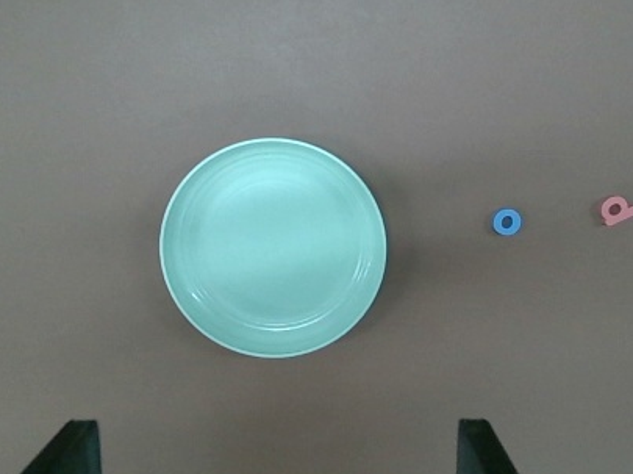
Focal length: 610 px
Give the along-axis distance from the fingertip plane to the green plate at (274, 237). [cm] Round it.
39cm more.
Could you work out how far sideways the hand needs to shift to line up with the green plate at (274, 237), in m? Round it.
0.03m to the left, approximately.
